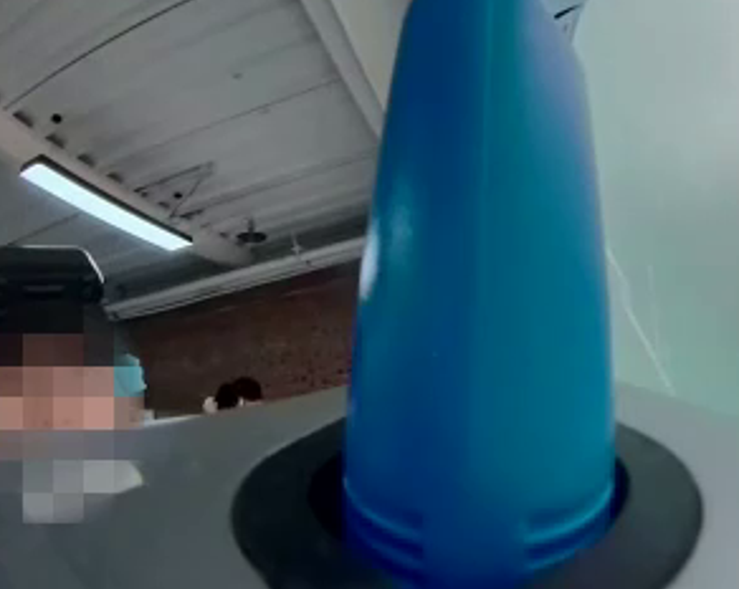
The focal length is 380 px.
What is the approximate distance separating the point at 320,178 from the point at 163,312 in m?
2.36

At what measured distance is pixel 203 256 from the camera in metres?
3.54

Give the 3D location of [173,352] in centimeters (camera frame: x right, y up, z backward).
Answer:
(-187.0, -61.4, -385.7)

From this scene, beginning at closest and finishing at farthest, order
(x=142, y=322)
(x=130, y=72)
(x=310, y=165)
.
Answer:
(x=130, y=72) → (x=310, y=165) → (x=142, y=322)

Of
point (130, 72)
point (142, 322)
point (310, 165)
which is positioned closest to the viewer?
point (130, 72)

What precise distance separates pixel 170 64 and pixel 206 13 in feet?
1.12

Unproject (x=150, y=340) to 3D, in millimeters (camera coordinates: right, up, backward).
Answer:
(-2169, -532, -3959)

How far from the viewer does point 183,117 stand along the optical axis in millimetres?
1915

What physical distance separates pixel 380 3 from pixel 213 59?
0.89 metres

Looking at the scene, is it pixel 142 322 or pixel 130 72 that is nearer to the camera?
pixel 130 72

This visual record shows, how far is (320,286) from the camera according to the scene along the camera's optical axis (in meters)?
3.54

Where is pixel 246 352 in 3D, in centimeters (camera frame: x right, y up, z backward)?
(-107.6, -52.9, -362.5)

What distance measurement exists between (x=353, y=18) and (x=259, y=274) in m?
2.53

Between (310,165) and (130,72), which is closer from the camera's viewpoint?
(130,72)

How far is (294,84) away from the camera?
5.833 feet

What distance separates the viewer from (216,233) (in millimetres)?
3368

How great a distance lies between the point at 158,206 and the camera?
2756 mm

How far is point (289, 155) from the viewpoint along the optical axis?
2388 millimetres

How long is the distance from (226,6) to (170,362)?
3.35 meters

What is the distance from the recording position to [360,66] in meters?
1.43

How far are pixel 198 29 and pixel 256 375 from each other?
2794 mm

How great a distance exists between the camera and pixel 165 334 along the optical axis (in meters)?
3.92
